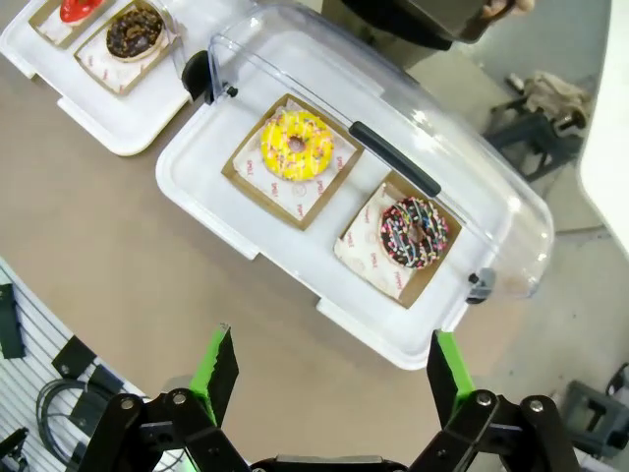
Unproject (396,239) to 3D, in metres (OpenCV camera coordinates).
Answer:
(0.103, -0.007, 0.444)

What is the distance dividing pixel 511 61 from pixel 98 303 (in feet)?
6.83

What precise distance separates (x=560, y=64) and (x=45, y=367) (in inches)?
105.41

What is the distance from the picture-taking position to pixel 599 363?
4.980ft

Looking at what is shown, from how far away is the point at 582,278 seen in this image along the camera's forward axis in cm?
150.5

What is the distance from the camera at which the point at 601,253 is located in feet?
5.06

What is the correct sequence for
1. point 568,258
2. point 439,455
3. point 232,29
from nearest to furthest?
point 439,455 < point 232,29 < point 568,258

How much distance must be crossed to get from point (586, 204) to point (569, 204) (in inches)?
6.24

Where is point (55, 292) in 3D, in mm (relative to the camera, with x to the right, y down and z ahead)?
(-371, 68, 410)

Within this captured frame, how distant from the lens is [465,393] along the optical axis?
97 mm

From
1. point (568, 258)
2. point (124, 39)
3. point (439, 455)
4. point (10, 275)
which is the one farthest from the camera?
point (568, 258)

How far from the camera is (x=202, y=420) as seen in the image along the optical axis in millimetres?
85

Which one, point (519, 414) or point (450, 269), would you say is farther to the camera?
point (450, 269)

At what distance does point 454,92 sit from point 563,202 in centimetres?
79.5

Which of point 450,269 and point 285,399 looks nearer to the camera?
point 285,399

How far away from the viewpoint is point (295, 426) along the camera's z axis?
45.1cm

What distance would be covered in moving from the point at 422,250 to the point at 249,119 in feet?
0.94

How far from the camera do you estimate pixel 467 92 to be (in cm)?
149.6

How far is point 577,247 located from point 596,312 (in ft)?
1.35

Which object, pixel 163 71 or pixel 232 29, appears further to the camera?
pixel 163 71

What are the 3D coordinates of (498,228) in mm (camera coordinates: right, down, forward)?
(177, -16, 313)

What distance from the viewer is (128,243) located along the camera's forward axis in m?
0.43

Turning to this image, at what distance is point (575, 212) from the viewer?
4.987 feet
